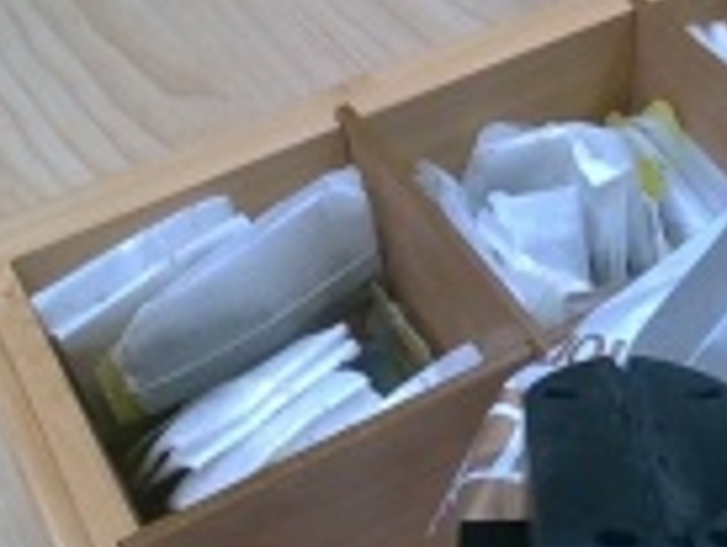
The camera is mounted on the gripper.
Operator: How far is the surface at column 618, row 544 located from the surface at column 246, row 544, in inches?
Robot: 4.4
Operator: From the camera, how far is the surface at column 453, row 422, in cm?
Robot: 18.6
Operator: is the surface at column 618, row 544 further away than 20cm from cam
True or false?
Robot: false
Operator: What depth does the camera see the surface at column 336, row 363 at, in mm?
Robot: 218
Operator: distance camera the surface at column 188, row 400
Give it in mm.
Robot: 229
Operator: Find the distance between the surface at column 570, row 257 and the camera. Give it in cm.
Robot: 22.2
